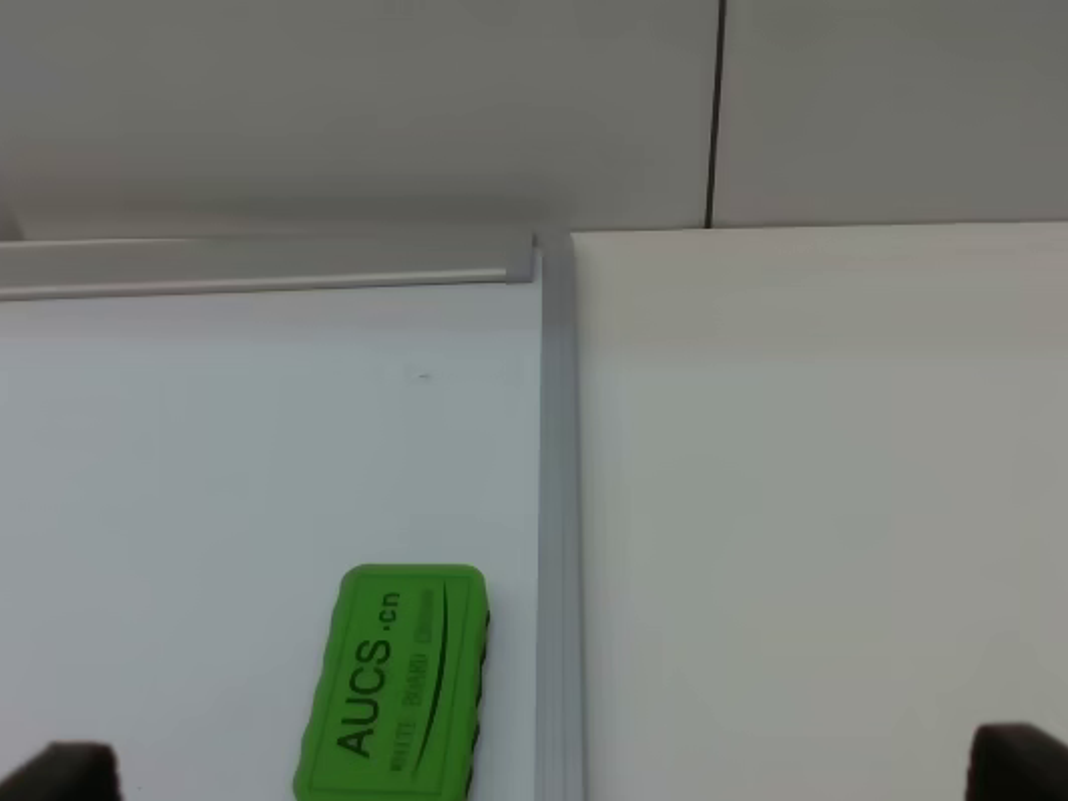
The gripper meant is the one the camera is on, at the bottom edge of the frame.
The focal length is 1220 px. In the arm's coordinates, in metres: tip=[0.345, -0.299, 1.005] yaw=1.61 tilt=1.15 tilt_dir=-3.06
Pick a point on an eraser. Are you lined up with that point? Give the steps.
Eraser: at (390, 699)
Going straight down, the gripper lands: below the picture
Offset right in the picture ~ -0.056 m
Offset up in the picture ~ 0.175 m
Picture right, in the arm's axes = (cos(yaw), sin(yaw)) = (cos(1.61), sin(1.61)) = (-0.039, 0.999)
Picture up, in the arm's axes = (-sin(yaw), cos(yaw)) = (-0.999, -0.039)
Move = offset right * picture right + offset up * picture up = -0.056 * (-0.039, 0.999) + 0.175 * (-0.999, -0.039) = (-0.173, -0.063) m
Target = tip + move = (0.345, -0.299) + (-0.173, -0.063) = (0.172, -0.362) m
Distance to move = sqrt((-0.173)**2 + (-0.063)**2) = 0.184 m
Lined up (within 0.02 m)? 0.184 >= 0.02, so no
